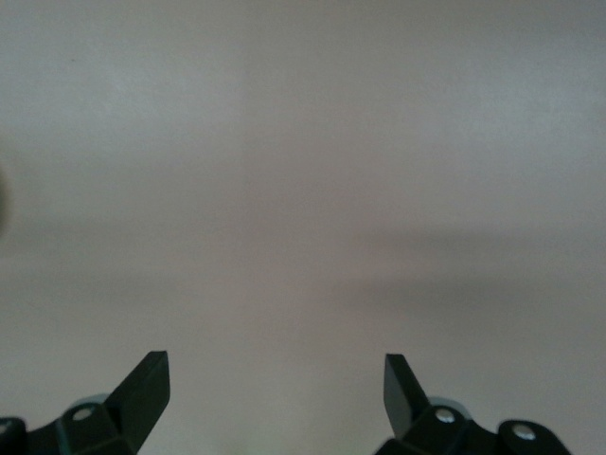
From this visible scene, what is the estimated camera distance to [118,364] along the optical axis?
563mm

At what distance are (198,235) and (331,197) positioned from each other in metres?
0.20

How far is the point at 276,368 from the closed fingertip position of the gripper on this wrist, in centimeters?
43.6

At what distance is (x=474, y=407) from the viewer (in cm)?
58.9

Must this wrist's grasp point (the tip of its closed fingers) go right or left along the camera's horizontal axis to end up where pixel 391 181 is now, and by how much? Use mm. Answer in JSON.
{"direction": "right", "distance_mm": 131}

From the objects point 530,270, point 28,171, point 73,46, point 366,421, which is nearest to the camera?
point 73,46

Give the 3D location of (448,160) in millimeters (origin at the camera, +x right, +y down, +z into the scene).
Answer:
(198, -95, 507)

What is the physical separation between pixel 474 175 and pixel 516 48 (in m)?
0.17

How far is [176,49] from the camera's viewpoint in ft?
1.54

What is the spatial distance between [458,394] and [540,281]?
0.22 meters

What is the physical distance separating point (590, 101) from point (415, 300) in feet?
1.19

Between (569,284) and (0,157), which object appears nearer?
(0,157)

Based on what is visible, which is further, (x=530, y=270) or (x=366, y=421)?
(x=366, y=421)

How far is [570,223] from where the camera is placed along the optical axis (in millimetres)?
528

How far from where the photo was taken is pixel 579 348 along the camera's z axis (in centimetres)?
57.0

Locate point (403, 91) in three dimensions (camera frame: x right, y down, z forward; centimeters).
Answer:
(13.1, -18.3, 48.7)

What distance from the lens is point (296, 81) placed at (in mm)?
481

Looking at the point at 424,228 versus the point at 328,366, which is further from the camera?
the point at 328,366

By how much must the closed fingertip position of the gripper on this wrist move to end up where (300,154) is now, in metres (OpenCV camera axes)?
(0.004, -0.160, 0.336)

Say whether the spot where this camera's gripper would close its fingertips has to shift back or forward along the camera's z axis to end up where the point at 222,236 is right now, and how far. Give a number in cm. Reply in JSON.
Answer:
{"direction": "forward", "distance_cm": 35.9}

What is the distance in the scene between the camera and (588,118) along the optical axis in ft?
1.64

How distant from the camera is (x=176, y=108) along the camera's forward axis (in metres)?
0.49

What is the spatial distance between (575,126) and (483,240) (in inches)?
7.72

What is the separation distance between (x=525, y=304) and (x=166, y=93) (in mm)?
602

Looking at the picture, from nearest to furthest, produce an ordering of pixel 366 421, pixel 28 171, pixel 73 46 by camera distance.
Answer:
pixel 73 46, pixel 28 171, pixel 366 421

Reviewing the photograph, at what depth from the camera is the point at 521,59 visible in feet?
1.58

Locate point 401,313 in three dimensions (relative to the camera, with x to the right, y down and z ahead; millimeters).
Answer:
(146, 127, 553)
